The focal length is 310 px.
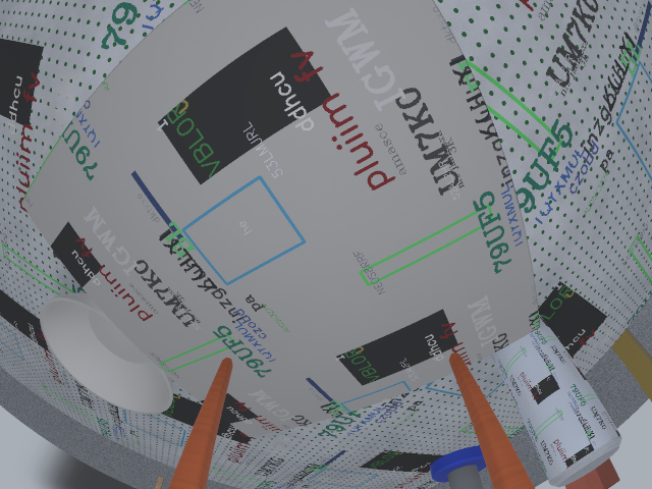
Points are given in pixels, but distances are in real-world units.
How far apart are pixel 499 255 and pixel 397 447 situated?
0.32 metres

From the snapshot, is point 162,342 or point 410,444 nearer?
point 162,342

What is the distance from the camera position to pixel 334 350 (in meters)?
0.12

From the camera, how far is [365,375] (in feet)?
0.40

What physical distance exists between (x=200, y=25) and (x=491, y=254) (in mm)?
115

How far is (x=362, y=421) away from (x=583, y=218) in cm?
26.9

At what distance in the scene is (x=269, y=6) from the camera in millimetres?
62

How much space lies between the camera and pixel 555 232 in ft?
0.58

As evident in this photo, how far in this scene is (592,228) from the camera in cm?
17.5

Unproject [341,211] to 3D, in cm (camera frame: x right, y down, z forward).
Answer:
(0.5, -1.0, 8.9)

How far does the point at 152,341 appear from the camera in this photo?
0.12m

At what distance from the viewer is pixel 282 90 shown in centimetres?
7.3

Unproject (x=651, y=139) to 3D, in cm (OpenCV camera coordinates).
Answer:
(26.6, -8.6, 13.7)

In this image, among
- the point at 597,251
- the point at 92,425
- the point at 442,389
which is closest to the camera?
the point at 597,251

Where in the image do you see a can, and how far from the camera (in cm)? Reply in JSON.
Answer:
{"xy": [557, 406], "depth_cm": 12.9}

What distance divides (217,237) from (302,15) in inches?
2.75

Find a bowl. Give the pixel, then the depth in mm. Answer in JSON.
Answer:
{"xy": [103, 356], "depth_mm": 225}

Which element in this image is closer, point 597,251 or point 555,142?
point 555,142

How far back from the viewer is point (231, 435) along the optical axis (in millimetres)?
292

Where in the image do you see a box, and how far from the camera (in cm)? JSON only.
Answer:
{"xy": [293, 206], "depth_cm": 8.8}
